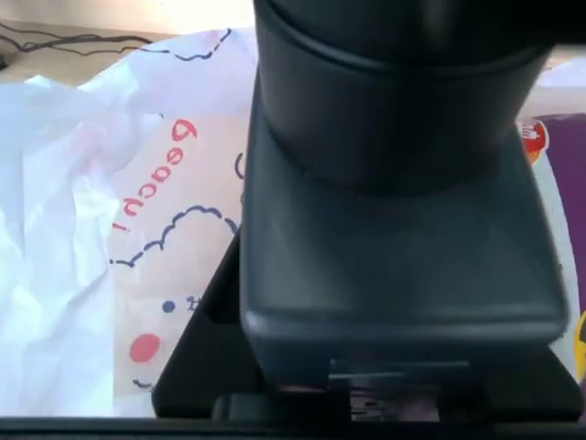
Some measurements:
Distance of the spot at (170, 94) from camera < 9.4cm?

no

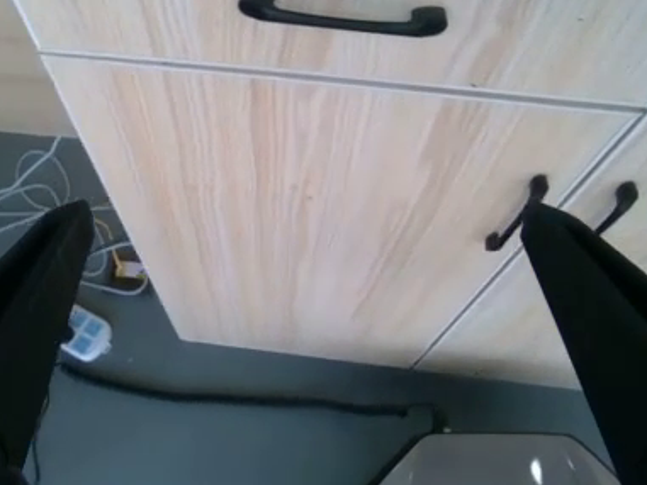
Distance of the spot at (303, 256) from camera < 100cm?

yes

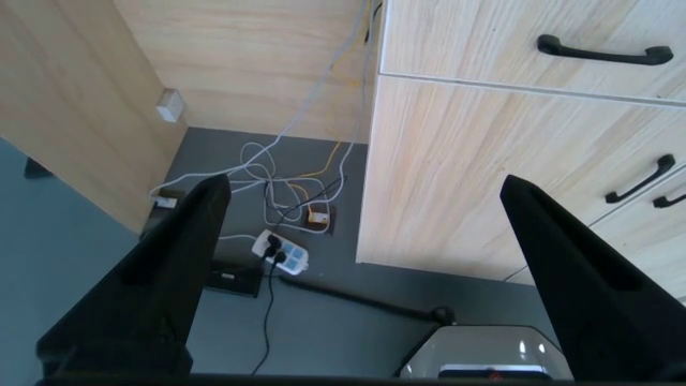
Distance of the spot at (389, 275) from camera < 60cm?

no

